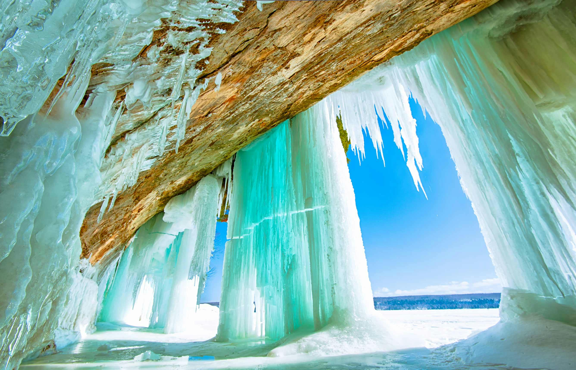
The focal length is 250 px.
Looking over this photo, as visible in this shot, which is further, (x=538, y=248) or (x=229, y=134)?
(x=229, y=134)

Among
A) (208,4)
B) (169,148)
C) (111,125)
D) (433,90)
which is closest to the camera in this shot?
(208,4)

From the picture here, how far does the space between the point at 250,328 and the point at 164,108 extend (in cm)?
354

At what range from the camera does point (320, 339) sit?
261 centimetres

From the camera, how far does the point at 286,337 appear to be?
10.3ft

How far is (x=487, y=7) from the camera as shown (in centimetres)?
253

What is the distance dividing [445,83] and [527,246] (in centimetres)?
185

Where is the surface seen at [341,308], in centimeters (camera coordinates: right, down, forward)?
(64, 149, 300)

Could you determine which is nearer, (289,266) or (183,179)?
(289,266)

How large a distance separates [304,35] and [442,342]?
11.0 feet

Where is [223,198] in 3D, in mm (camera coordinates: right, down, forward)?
(-1586, 343, 6121)

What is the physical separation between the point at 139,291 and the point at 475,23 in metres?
10.6

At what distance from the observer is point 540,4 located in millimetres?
2350

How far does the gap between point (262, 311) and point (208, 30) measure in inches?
154

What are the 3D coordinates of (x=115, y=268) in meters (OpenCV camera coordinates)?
(-4.86, 2.36, 6.98)

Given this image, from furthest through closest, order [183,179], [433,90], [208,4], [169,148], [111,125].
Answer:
[183,179] → [169,148] → [433,90] → [111,125] → [208,4]

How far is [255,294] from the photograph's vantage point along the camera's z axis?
13.6 ft

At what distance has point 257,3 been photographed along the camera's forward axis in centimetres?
158

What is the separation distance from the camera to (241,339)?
396 centimetres

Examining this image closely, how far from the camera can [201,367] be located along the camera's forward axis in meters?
2.11

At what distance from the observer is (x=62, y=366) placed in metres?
2.37

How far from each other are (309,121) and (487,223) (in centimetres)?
262
